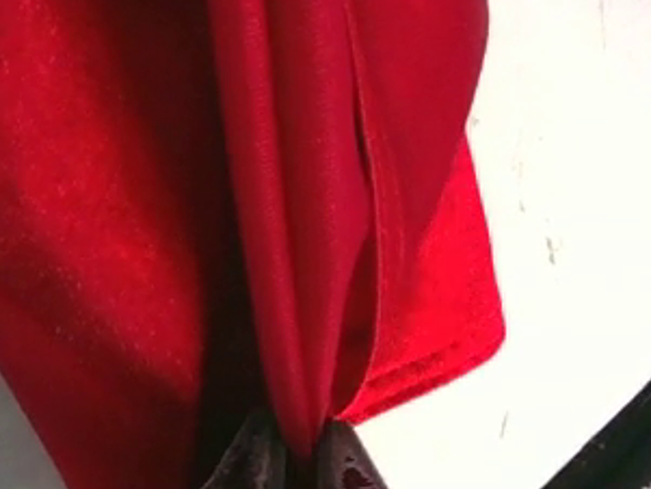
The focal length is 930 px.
Give the depth of the point at (x=290, y=410) relative to the camera.
13.2 centimetres
Please report the distance between the lens and the point at (x=68, y=444).
12.8 centimetres
Need to know if the point at (x=327, y=479) is further from the camera than the point at (x=463, y=304).
no
Which sits closer to the camera, the point at (x=619, y=195) or the point at (x=286, y=323), in this frame?
the point at (x=286, y=323)
Could you work out the distance between the point at (x=68, y=444) and the point at (x=290, y=410)?
3.2 centimetres
